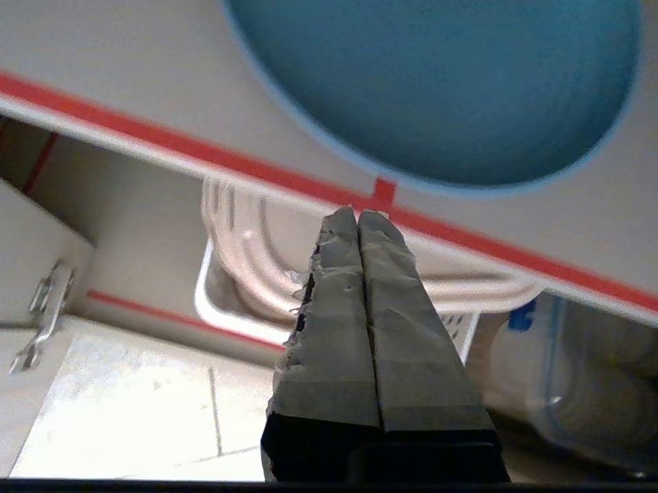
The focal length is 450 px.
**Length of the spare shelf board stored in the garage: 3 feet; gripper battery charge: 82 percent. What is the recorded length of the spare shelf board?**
The recorded length of the spare shelf board is 3 feet.

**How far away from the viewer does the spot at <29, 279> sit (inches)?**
15.7

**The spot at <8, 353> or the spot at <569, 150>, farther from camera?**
spot at <8, 353>

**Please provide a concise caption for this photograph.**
A gripper with two wrapped fingers is positioned above a shelf edge marked with red tape, close to a round blue vessel.

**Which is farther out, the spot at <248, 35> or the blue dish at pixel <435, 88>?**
blue dish at pixel <435, 88>

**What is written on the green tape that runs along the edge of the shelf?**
The tape is red, and no writing is visible on it.

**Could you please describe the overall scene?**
A two-fingered gripper points towards a pale shelf edged with red tape, on which a round blue vessel rests. Below the shelf are a white container holding pale, rounded items and a translucent container with a blue clip. An open door with a metal hinge and a light tiled floor are visible towards the lower left.

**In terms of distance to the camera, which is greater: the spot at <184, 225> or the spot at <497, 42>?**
spot at <184, 225>

